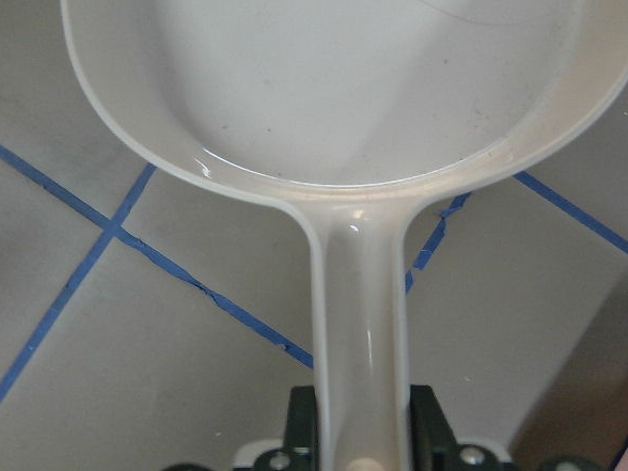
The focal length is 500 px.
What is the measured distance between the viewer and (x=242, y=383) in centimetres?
41.5

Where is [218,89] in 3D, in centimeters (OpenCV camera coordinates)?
(-4.4, -6.8, 23.2)

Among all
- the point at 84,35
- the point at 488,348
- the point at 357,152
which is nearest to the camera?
the point at 84,35

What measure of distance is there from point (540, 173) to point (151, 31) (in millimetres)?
320

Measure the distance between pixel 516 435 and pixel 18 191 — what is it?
46.2 centimetres

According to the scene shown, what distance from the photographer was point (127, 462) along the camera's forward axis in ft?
1.369

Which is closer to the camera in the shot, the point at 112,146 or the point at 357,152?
the point at 357,152

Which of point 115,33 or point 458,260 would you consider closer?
point 115,33

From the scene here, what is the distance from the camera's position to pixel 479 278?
0.406 metres

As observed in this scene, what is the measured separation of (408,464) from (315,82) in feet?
0.544

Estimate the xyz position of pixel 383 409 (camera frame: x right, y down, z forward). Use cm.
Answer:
(2.2, 5.6, 15.8)

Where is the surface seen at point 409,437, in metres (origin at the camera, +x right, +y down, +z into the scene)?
(0.028, 0.059, 0.144)

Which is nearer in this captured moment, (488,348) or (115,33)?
(115,33)

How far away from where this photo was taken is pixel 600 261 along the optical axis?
1.318 ft

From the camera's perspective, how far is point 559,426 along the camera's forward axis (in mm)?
402

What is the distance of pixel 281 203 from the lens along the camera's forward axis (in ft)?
0.592

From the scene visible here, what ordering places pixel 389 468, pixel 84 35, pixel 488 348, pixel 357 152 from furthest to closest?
pixel 488 348
pixel 357 152
pixel 84 35
pixel 389 468

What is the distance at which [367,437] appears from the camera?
0.156m

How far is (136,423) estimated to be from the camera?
0.418 m

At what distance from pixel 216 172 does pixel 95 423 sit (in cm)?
31.6

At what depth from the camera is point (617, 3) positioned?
197 mm

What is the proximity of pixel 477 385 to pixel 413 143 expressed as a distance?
0.848ft

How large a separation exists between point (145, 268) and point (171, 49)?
23.4 cm
